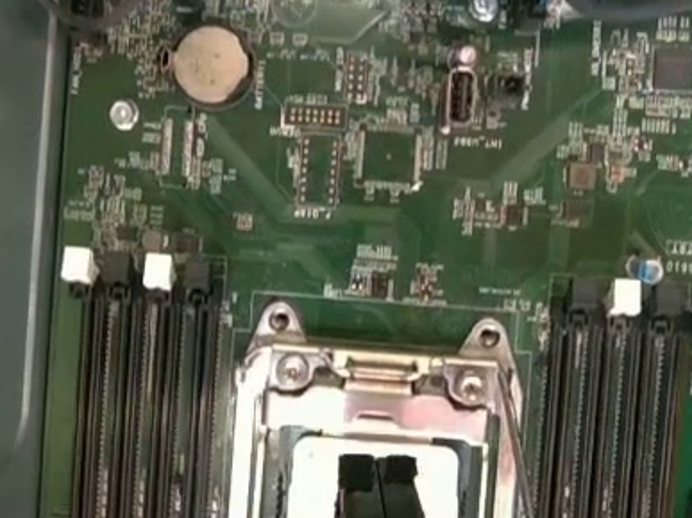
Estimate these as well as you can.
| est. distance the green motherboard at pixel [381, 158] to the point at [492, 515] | 9.9cm |
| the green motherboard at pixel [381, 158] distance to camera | 18.9cm |
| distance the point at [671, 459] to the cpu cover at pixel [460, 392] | 5.8cm |
